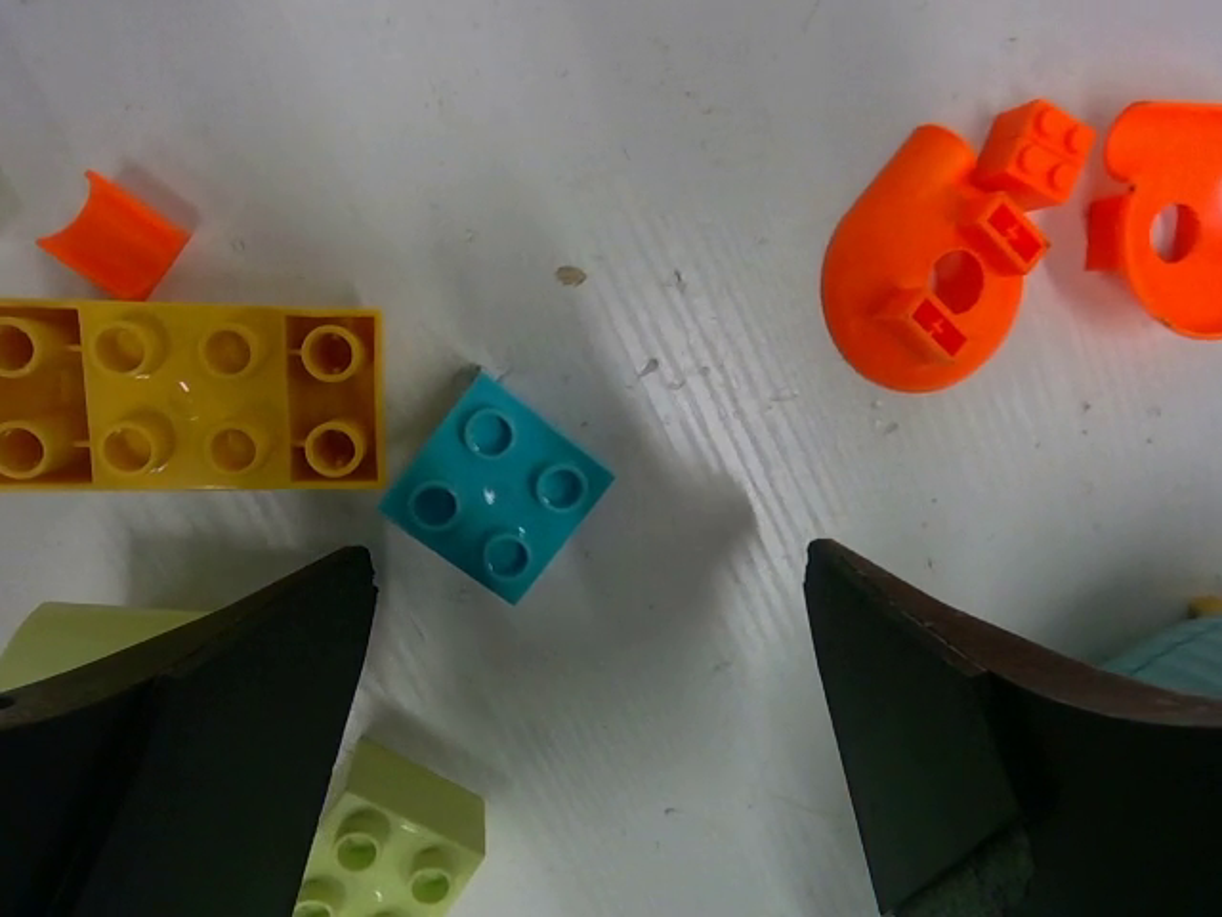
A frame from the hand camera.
Q1. Does the tiny orange brick located at 1032,149 have to move left or right to be centred horizontally in the picture?
A1. left

Q2. Which way along the image's horizontal axis does the tiny orange brick located at 1032,149 need to go to meet the teal square four-stud plastic brick located at 499,482? Reply with left or right.
A2. left

Q3. With the gripper camera fixed, should the translucent yellow-orange eight-stud brick located at 182,396 be shifted right or left to centre it horizontally?
A3. right

Q4. To get to the tiny orange brick located at 1032,149, does the translucent yellow-orange eight-stud brick located at 182,396 need to travel up or down in the frame?
A4. up

Q5. Would you say the teal square four-stud plastic brick located at 499,482 is narrower than 1.5 cm? Write 1 for yes and 0 for no.
A5. 0

